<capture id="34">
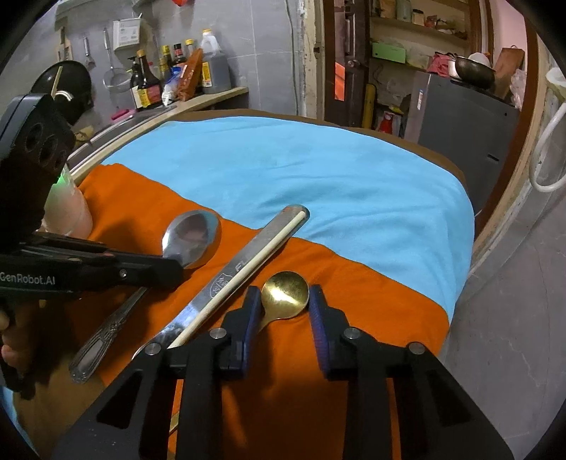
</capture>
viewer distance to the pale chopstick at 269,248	0.14 m
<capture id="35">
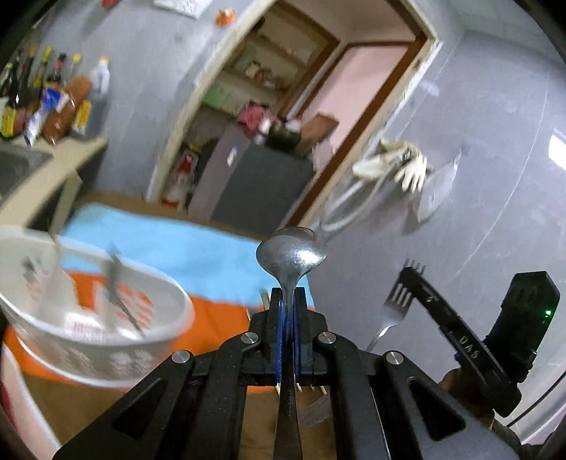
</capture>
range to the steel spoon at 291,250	0.14 m
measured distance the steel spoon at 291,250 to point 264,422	0.22 m
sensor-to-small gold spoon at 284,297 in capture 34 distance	0.12 m
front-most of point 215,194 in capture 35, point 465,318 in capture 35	point 465,318 in capture 35
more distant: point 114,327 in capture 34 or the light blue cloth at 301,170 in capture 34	the light blue cloth at 301,170 in capture 34
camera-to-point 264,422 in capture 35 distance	0.19 m
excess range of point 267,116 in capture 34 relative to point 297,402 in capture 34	0.17 m
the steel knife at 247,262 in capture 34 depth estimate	0.13 m
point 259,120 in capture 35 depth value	1.54 m
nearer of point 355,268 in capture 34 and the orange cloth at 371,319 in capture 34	the orange cloth at 371,319 in capture 34
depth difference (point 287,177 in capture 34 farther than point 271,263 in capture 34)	0.05 m
